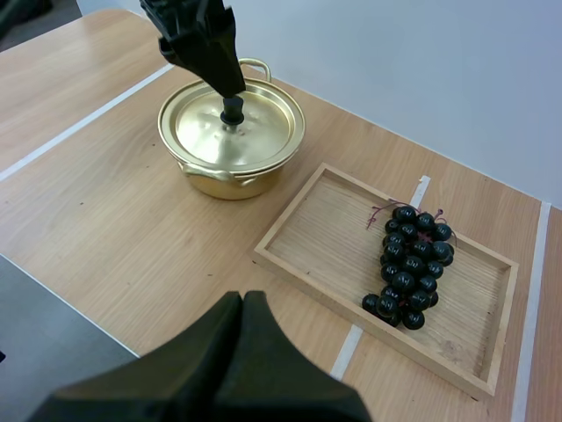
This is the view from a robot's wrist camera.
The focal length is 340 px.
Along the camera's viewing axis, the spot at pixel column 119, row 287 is fourteen inches out.
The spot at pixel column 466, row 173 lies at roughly twenty inches from the camera.
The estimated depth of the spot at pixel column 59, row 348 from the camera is thirty-seven inches.
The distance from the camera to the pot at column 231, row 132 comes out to fifteen inches.
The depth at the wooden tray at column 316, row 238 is sixteen inches.
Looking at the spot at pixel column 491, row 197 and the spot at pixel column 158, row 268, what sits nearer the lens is the spot at pixel column 158, row 268.
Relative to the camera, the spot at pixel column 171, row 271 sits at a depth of fourteen inches.
